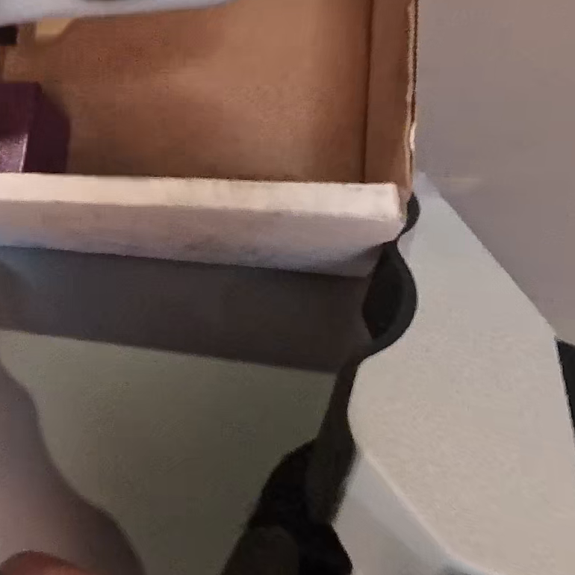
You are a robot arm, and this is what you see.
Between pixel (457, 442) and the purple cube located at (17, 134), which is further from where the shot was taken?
purple cube located at (17, 134)
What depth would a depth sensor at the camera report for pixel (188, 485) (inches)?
5.6
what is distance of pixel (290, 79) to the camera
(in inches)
6.2
